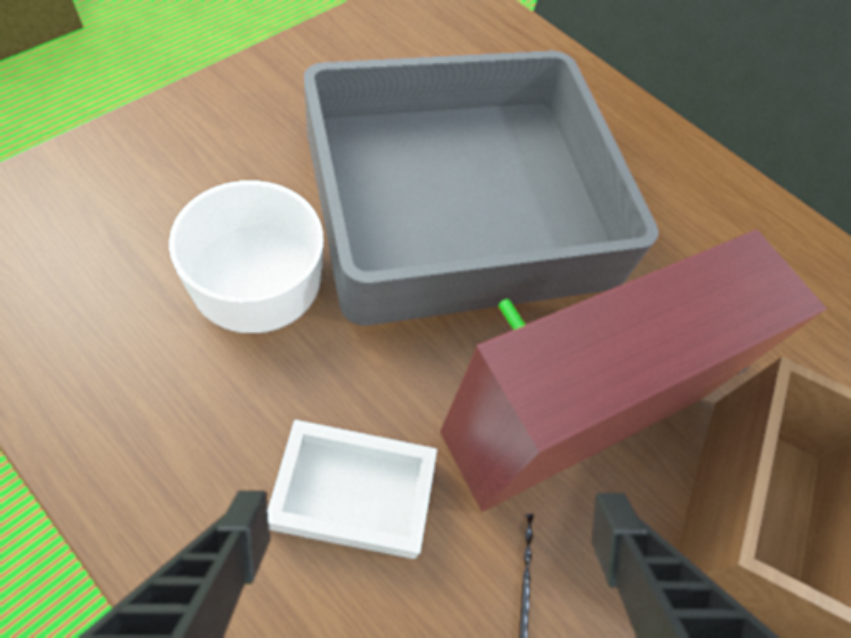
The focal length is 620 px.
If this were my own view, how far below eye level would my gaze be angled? 60 degrees
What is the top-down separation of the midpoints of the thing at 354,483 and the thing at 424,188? 24 centimeters
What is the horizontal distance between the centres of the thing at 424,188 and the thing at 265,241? 17 centimeters
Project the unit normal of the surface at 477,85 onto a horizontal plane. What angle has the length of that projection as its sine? 90 degrees
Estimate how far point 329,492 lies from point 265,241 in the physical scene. 18 centimeters
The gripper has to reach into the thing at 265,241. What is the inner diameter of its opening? 9 centimeters
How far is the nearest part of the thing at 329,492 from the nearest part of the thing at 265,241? 7 centimeters
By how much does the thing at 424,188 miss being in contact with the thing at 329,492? 8 centimeters
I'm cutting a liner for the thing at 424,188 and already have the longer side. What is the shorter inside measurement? 18 centimeters
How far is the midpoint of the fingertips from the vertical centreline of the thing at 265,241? 22 centimeters
